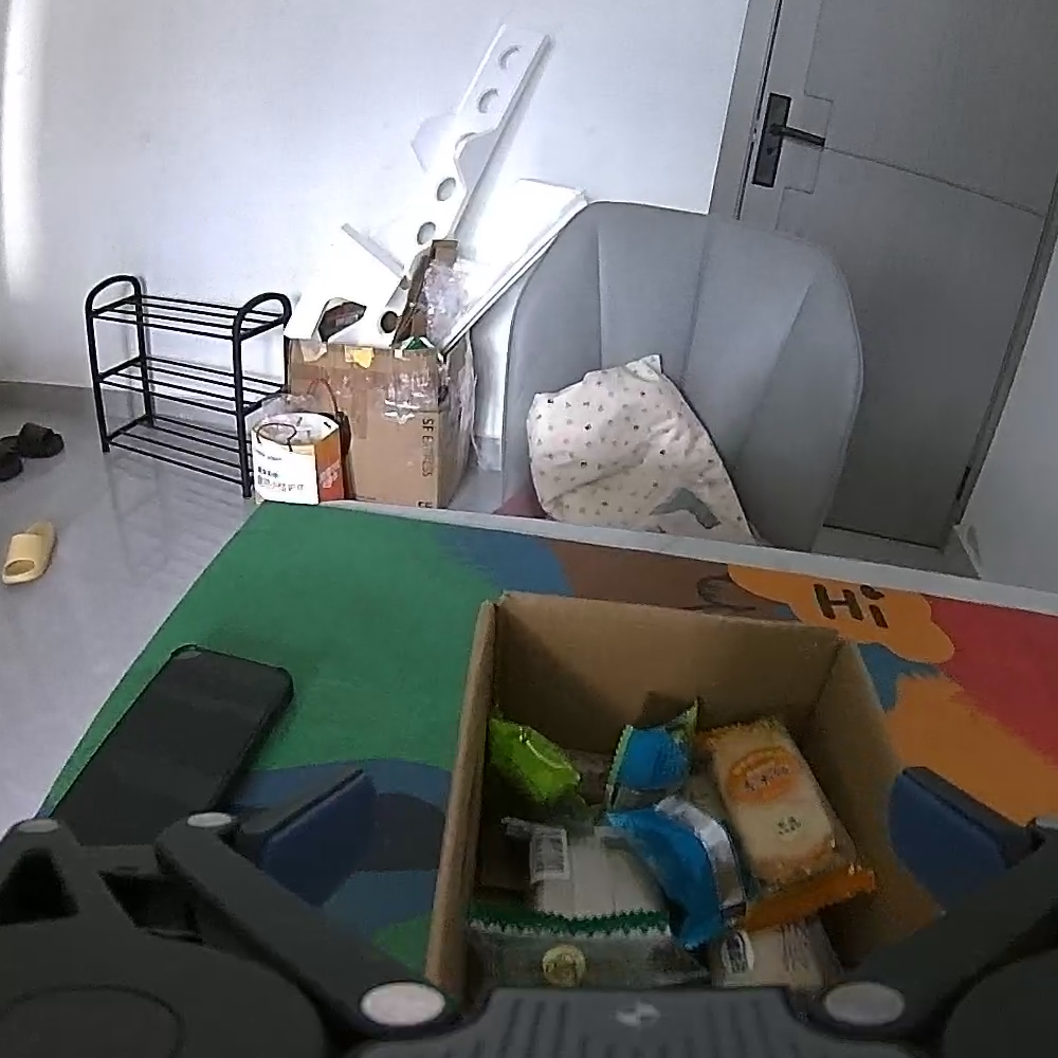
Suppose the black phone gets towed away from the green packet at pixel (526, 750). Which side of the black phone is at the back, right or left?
right
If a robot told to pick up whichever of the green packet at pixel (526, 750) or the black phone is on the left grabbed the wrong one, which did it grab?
the green packet
